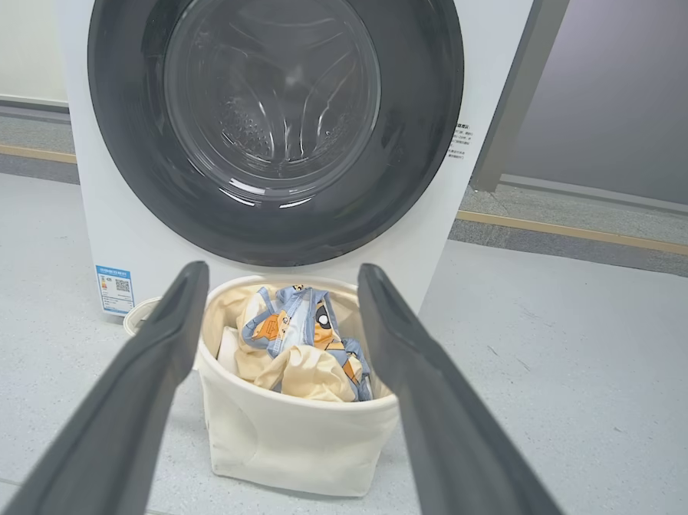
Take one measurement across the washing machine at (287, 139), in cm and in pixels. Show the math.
Physical size: about 61.1 cm
Edges: (74, 139), (483, 139)
Size in the image = 483 - 74 = 409 px
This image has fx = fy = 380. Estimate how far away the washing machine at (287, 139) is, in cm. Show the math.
Distance from the camera = focal length * physical size / size in the image = 380 * 61.1 / 409 = 56.8 cm
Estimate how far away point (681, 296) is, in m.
1.155
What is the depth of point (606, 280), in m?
1.195
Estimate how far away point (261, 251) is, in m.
0.589
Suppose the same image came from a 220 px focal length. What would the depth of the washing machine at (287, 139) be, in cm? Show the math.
Distance from the camera = focal length * physical size / size in the image = 220 * 61.1 / 409 = 32.9 cm
